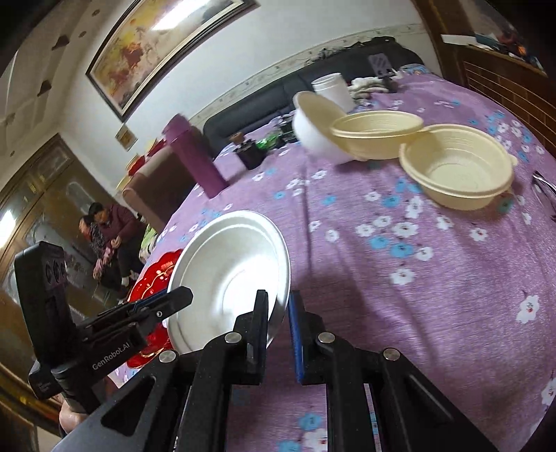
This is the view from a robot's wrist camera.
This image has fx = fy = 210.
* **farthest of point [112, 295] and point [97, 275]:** point [112, 295]
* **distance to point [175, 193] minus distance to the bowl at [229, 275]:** 131.3 cm
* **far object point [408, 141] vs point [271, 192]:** point [271, 192]
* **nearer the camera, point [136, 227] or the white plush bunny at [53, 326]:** not in this picture
